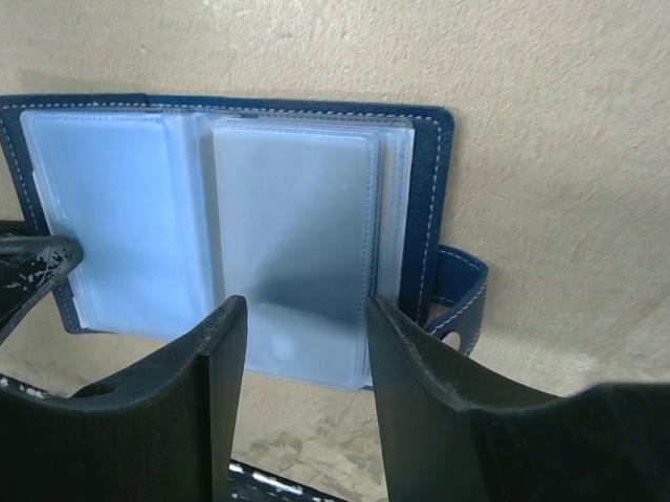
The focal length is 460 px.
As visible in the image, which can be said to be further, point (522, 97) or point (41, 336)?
point (41, 336)

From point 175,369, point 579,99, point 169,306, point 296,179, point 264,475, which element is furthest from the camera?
point 264,475

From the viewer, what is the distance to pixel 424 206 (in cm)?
13.9

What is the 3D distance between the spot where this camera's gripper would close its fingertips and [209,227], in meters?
0.044

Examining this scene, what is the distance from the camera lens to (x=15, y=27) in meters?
0.157

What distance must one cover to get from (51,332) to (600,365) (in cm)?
24.1

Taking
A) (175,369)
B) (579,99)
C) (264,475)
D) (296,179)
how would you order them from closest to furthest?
(175,369)
(579,99)
(296,179)
(264,475)

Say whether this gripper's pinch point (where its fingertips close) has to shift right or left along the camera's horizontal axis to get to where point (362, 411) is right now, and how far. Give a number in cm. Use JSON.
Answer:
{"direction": "right", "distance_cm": 2.1}

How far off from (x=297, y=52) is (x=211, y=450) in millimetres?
110

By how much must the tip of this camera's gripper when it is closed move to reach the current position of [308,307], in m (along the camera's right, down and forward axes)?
(0.000, 0.003, 0.014)

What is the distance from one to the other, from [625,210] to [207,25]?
0.134m

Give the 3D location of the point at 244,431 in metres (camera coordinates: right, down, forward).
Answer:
(-0.043, 0.086, 0.212)

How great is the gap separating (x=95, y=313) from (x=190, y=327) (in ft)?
0.147

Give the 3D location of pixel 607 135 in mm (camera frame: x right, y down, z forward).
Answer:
(72, -30, 123)

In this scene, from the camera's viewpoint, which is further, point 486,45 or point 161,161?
point 161,161

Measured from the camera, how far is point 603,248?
0.443ft

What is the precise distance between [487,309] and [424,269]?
0.085 feet

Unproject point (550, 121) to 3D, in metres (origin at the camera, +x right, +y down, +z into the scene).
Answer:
(0.058, -0.035, 0.126)

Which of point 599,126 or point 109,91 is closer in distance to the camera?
point 599,126

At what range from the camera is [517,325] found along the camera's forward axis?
0.152 m

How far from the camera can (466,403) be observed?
0.211ft

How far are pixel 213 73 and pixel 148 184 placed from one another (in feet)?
0.145

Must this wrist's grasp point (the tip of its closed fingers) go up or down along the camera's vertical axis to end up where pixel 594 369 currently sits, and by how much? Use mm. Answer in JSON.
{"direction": "down", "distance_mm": 21}

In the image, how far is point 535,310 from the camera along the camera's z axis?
0.487ft

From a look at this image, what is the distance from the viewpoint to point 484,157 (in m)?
0.134

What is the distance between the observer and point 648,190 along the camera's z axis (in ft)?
0.414

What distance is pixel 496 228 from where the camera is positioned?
14.1 centimetres
